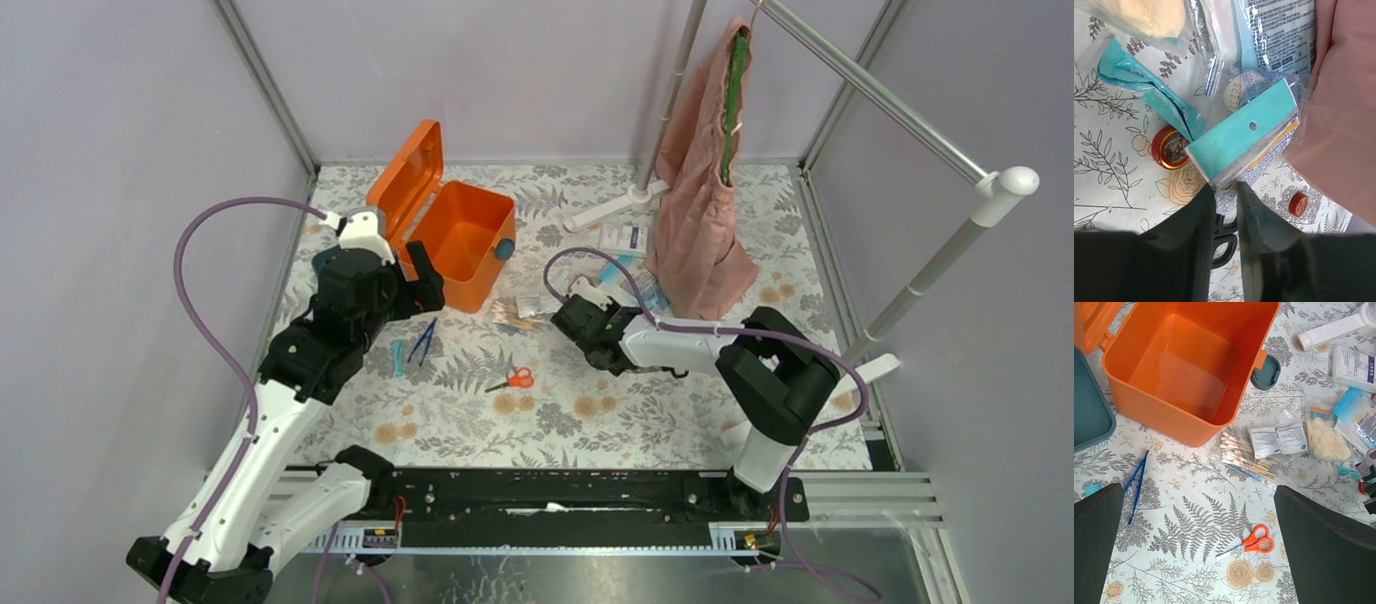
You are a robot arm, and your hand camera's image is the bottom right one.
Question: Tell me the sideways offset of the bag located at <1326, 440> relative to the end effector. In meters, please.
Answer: Right: 0.212 m

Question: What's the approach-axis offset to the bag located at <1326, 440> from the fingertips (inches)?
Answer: Approximately 9.3 in

